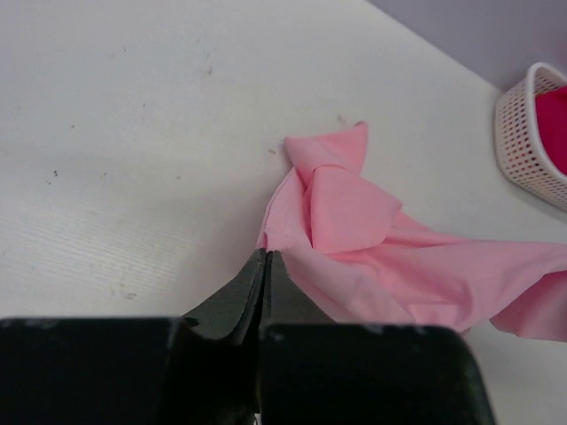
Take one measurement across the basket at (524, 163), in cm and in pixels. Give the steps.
Real size ~ 22.1 cm
Opposite edges: (531, 66), (531, 191)
Apparent size = 191 - 66 = 125 px
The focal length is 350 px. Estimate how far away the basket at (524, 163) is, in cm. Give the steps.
Distance from the camera = focal length * real size / apparent size = 350 * 22.1 / 125 = 61.9 cm
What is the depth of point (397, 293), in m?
0.373
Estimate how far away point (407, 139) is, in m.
0.553
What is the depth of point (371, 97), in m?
0.540
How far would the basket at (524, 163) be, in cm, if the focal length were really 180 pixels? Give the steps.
Distance from the camera = focal length * real size / apparent size = 180 * 22.1 / 125 = 31.8 cm
